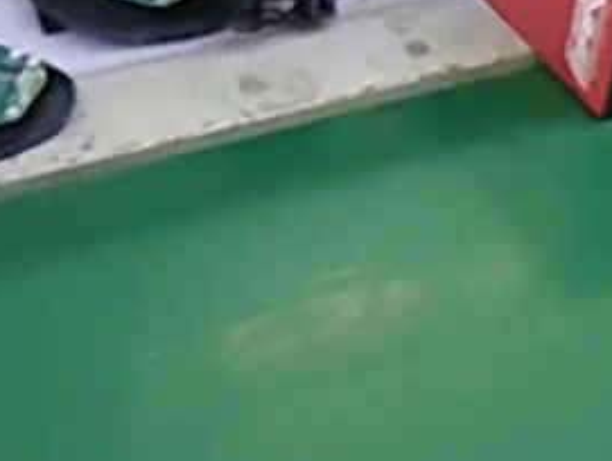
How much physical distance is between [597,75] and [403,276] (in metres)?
0.106

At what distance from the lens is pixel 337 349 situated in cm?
49.2

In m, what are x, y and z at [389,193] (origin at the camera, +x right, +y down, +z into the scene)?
(0.031, -0.014, 0.504)

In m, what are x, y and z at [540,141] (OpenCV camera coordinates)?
(0.089, -0.034, 0.509)

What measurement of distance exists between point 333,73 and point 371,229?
0.212 feet

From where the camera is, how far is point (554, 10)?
1.698 ft

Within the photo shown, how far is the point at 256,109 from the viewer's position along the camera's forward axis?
500mm

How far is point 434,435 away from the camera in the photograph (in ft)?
1.591

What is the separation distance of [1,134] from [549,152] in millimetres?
202

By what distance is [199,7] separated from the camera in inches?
21.15

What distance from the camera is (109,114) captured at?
0.490m

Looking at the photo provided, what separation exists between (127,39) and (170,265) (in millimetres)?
96

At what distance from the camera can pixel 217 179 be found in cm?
49.3

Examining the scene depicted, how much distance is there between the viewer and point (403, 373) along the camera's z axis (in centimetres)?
49.3

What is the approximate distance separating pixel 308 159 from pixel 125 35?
0.293ft

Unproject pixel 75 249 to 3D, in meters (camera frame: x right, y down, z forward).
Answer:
(-0.081, 0.007, 0.476)

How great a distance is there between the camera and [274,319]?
0.491 m

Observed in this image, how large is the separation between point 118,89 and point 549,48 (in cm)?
16.9
